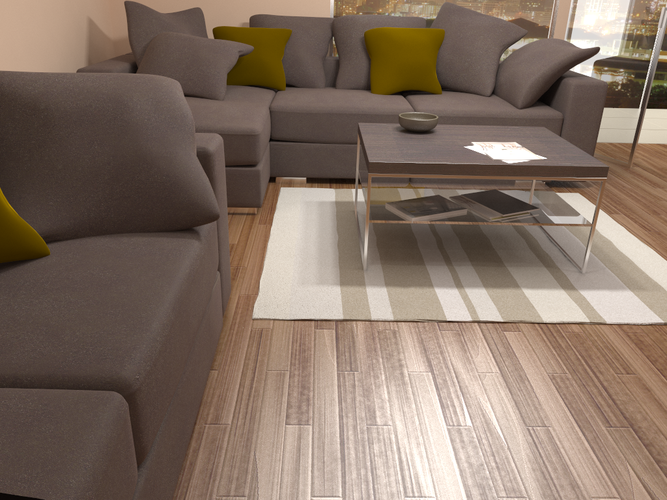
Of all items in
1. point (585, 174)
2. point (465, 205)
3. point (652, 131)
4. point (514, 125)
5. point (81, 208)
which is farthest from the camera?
point (652, 131)

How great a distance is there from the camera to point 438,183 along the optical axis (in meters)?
3.32

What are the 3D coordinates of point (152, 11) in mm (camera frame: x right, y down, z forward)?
(-1325, -1744, 4219)

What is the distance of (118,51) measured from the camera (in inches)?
201

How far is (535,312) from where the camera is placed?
251 centimetres

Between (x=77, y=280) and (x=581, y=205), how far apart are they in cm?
333

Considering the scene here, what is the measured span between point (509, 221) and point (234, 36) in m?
2.77

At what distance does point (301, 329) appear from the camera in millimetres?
2361

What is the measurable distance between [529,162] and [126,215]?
1.83 meters

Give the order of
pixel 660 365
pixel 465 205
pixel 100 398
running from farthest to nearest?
pixel 465 205 → pixel 660 365 → pixel 100 398

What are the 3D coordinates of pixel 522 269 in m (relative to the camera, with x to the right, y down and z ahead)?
(0.95, 0.10, 2.91)

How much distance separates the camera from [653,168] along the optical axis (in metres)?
4.77

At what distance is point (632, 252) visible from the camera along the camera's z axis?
315cm

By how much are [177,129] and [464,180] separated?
1971 millimetres

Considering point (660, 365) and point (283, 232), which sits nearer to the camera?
point (660, 365)

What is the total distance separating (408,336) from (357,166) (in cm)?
146

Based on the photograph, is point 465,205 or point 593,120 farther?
point 593,120

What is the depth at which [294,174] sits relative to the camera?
4.08 metres

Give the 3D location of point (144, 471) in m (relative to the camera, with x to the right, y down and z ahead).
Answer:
(-0.41, 0.48, 1.26)

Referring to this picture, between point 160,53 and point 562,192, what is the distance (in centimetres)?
295

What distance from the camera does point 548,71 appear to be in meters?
3.91

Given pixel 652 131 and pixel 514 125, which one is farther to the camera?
pixel 652 131

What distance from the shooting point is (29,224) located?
161 centimetres
